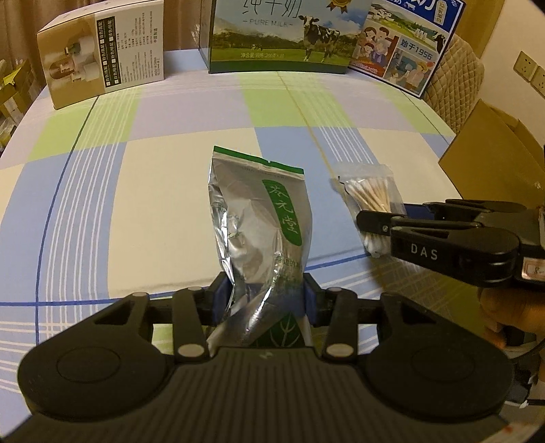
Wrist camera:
[request] Along the viewing direction, how far away is the silver foil pouch @ column 258, row 221?
(a) 0.07 m (b) 0.14 m
[reply] b
[request] Going by depth from the camera, is the checked tablecloth @ column 136, row 204 the nearer one relative to point column 394, row 225?
(a) No (b) Yes
[reply] a
[request] What's the camera depth reading for the quilted chair @ column 456, row 85?
(a) 0.57 m (b) 0.29 m
[reply] a
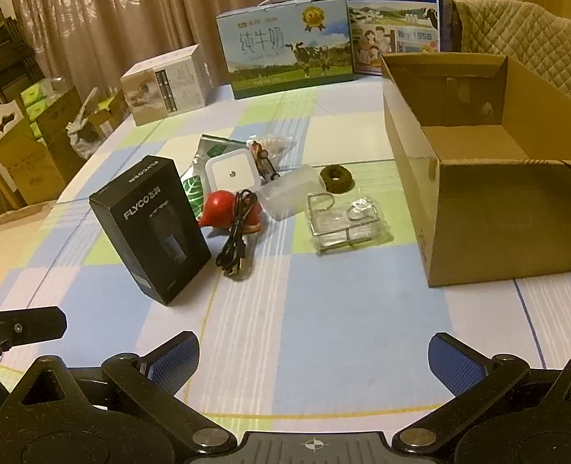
[request] Along the viewing direction, how far away is the small white carton @ column 166, row 85?
(a) 0.34 m (b) 0.16 m (c) 0.73 m (d) 0.07 m
[reply] c
[request] Going by depth from the camera, is the red bulb @ column 220, row 213 the nearer one relative to the quilted chair @ column 523, row 49?
(a) Yes (b) No
[reply] a
[request] What's the camera depth reading for the white square plug @ column 232, row 173?
(a) 1.00 m (b) 0.45 m (c) 0.67 m (d) 1.49 m
[reply] b
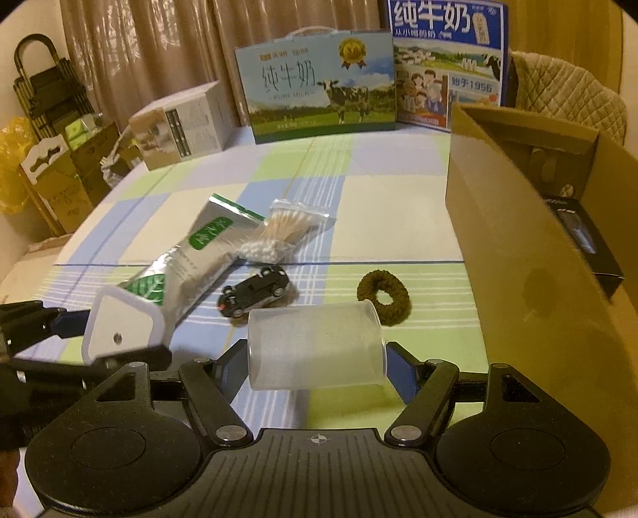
[request] Along the viewing direction, how far away is the open brown cardboard box @ column 530, row 239?
(a) 0.12 m (b) 0.25 m (c) 0.06 m (d) 0.03 m
[reply] a
[request] Going by depth from the camera, is the frosted translucent plastic cup @ column 315, row 346 the nearer one relative to the black toy car @ column 255, row 291?
(a) Yes (b) No
[reply] a
[request] What's the camera depth reading for point column 190, row 57?
(a) 1.11 m (b) 0.72 m (c) 2.63 m (d) 1.71 m
[reply] a
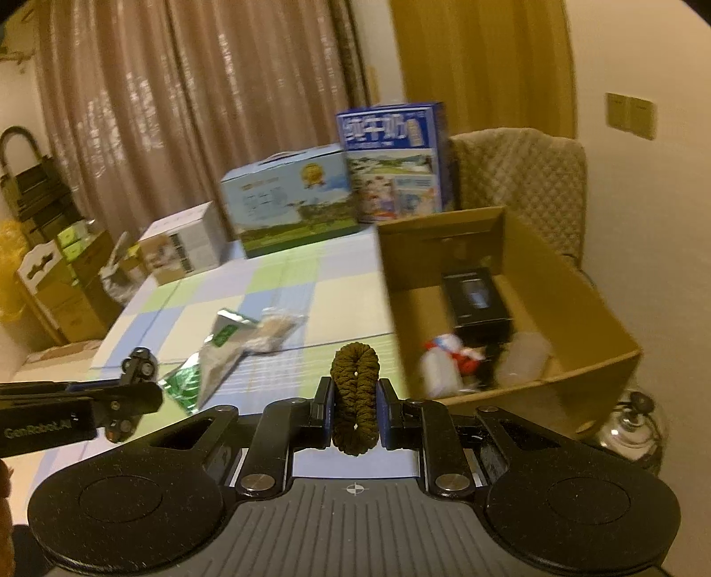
[request] Along the viewing direction, how far away is point column 74, row 345?
(a) 1.10 m (b) 1.60 m
[reply] a
[request] Going by depth from the camera, is point column 410, row 432 the nearer one relative to the cardboard box @ column 591, row 311?
(a) Yes (b) No
[reply] a
[request] What's the camera depth reading for point column 99, row 242?
(a) 1.17 m (b) 1.63 m
[reply] a
